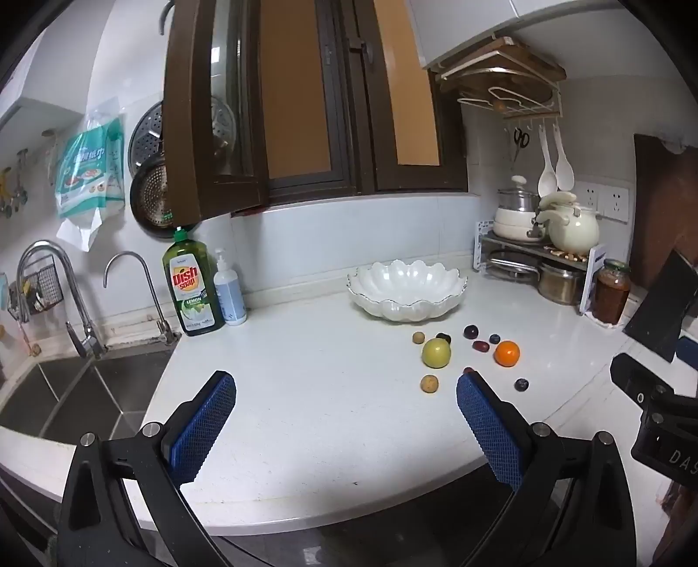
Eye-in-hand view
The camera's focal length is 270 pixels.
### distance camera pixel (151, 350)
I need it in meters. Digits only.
0.553

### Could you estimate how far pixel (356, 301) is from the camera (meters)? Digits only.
0.572

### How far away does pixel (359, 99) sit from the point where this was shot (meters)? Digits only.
0.637

